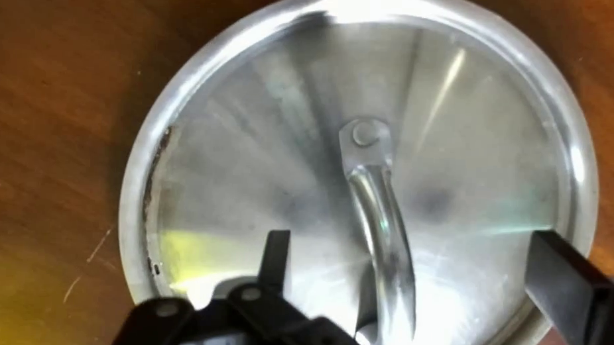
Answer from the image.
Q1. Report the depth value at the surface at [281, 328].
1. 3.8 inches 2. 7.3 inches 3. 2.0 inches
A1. 1. 3.8 inches

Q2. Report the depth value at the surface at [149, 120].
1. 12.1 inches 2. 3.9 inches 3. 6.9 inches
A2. 3. 6.9 inches

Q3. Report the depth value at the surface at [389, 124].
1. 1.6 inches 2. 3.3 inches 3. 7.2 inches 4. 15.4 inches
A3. 3. 7.2 inches

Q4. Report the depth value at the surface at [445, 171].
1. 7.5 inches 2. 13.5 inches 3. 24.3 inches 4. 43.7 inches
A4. 1. 7.5 inches

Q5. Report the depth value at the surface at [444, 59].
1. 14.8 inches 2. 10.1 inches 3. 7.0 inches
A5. 3. 7.0 inches

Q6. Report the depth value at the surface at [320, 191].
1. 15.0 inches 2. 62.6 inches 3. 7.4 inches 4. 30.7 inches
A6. 3. 7.4 inches

